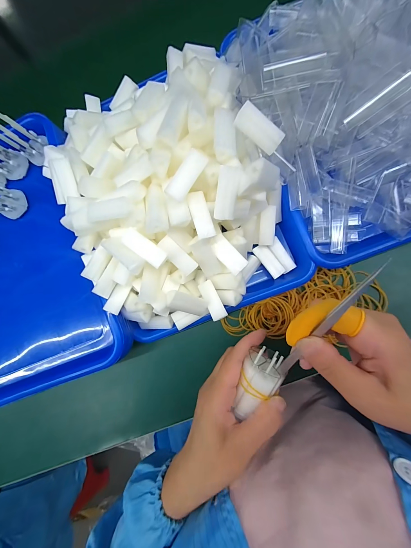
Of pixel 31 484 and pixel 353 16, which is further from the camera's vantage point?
pixel 31 484

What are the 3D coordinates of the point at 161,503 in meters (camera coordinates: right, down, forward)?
(-0.041, 0.214, 0.213)

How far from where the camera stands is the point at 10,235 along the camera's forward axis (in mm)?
320

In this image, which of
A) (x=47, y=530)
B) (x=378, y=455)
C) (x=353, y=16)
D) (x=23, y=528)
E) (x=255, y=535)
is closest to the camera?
(x=255, y=535)

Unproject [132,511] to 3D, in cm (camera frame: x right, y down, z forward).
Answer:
(-7.0, 22.7, 21.8)

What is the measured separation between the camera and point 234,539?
0.167m

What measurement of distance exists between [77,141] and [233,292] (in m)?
0.250

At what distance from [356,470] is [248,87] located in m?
0.370

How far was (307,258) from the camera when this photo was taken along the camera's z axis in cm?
26.9

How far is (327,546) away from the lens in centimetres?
15.6

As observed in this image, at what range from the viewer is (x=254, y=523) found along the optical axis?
174mm

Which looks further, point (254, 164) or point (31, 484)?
point (31, 484)

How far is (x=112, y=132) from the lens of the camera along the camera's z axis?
0.240 meters

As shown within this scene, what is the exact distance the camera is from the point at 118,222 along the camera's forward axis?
0.770 ft

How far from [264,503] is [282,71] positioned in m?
0.390

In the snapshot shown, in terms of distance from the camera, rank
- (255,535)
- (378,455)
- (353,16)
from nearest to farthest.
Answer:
(255,535), (378,455), (353,16)

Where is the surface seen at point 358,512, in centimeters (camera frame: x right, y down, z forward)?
(11.1, 17.3, 16.5)

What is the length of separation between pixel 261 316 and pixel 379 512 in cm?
17.8

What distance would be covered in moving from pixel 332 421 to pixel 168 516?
18.4 centimetres

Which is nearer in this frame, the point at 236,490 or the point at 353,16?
the point at 236,490

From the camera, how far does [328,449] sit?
20.9cm

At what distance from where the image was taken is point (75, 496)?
81.2 centimetres

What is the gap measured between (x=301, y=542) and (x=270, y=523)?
0.87 inches
